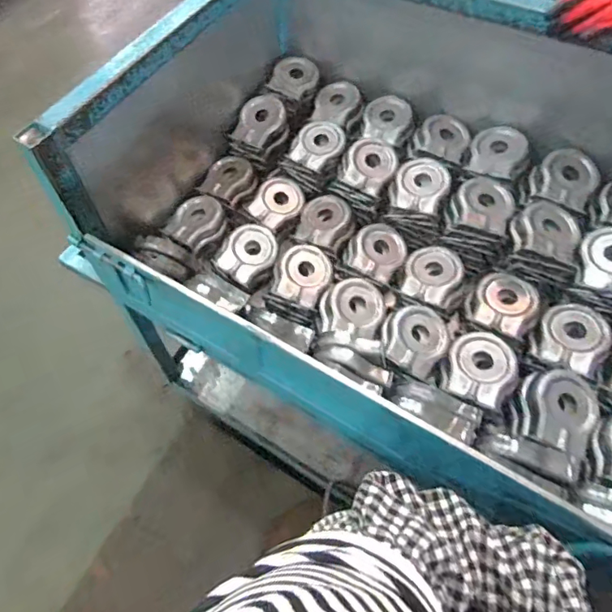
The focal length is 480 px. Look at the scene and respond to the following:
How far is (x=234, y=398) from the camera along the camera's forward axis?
55.15 inches

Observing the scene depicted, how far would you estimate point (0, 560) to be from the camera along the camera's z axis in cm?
156.8

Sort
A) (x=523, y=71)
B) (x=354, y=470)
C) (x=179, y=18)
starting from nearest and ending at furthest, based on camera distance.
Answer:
(x=179, y=18)
(x=523, y=71)
(x=354, y=470)

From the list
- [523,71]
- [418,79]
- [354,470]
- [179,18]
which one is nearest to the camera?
[179,18]

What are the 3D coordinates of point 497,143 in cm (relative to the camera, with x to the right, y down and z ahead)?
(35.7, -31.4, 92.9)

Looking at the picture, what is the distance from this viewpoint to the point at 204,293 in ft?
2.68

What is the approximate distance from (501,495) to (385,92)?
779 mm

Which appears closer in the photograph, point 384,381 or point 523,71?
point 384,381

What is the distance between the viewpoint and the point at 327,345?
0.80 metres

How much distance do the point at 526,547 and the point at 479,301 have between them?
569mm

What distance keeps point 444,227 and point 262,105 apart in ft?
1.46

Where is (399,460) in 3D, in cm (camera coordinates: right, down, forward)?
(13.6, 22.7, 79.2)

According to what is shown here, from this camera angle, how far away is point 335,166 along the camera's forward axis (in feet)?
3.19

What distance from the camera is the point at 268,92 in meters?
0.98

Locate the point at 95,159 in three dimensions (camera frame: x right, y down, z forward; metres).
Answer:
(-0.325, -0.226, 0.690)

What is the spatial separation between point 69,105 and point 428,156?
638 mm

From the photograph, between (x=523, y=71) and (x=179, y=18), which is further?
(x=523, y=71)

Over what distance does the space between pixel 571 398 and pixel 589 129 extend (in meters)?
0.49

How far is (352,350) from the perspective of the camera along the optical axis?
78.2 centimetres

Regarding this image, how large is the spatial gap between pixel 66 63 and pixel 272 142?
6.547 ft

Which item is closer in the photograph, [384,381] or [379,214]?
[384,381]

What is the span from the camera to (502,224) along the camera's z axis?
0.88m

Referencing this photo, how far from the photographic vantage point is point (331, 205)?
0.95 metres
